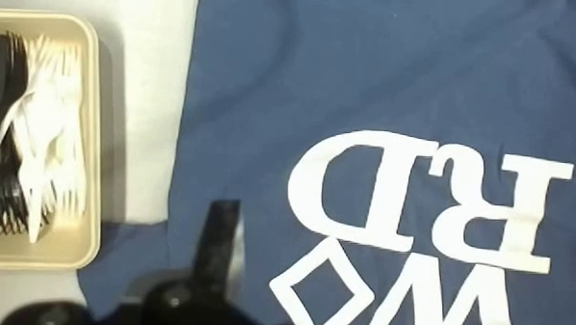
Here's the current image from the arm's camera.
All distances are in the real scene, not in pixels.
(1) how far apart the point at (447, 296) and the point at (401, 310)
Answer in a sentence.
Solution: A string stretched from the point at (447, 296) to the point at (401, 310) would measure 1.8 inches.
(2) Where along the depth axis is the point at (306, 265), counting from the camera? Answer in a sentence.
Solution: Seen from the camera, the point at (306, 265) lies at a depth of 26.2 inches.
(3) How far from the camera would you say the point at (438, 205) is? Answer in a sentence.
Solution: Looking through the camera, the point at (438, 205) is about 25.6 inches away.
